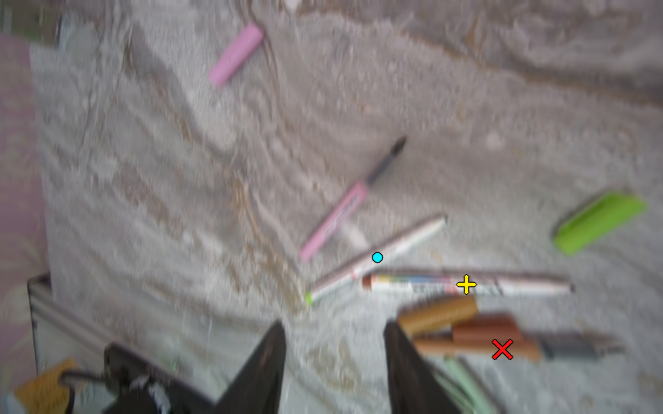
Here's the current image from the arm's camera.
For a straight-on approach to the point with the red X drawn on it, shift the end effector 11.4cm to the right and 6.4cm down.
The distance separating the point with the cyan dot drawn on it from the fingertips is 8.9cm.
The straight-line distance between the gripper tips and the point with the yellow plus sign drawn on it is 11.2cm.
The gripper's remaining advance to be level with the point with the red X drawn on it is 3.4cm.
